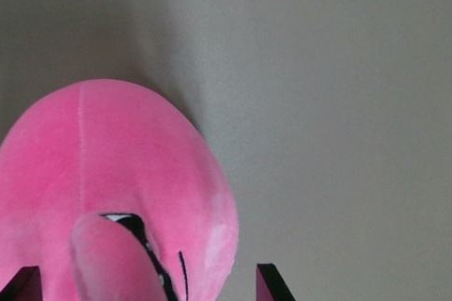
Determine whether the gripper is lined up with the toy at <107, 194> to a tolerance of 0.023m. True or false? False
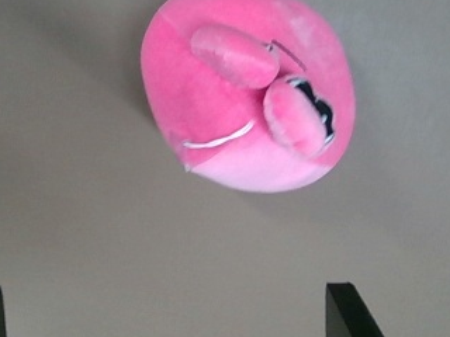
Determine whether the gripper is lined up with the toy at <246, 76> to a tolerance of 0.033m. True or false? False
